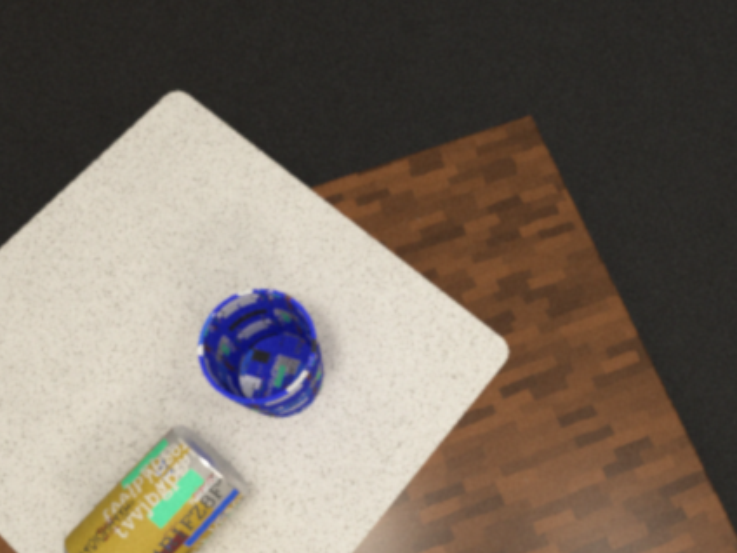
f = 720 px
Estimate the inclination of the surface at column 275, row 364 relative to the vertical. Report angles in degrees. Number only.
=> 90
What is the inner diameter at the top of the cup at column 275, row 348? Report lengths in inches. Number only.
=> 2.9
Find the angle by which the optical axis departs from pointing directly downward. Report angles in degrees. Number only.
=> 20
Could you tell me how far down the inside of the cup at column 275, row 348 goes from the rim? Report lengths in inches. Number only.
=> 3.7
